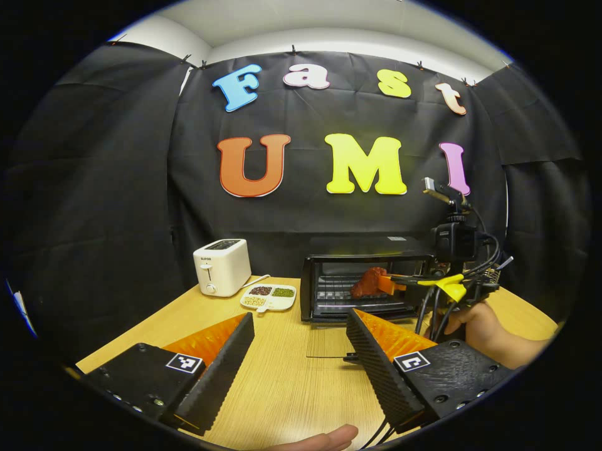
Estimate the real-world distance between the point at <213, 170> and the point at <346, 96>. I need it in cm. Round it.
My estimate is 71 centimeters.
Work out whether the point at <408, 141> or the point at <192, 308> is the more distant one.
Looks like the point at <408, 141>.
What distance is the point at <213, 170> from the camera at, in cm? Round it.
The camera is 74 centimeters from the point at <213, 170>.
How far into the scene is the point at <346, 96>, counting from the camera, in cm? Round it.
Roughly 74 centimeters from the viewpoint.
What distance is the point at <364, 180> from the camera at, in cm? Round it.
Roughly 77 centimeters.
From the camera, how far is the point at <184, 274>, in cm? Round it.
Looks like 77 centimeters.
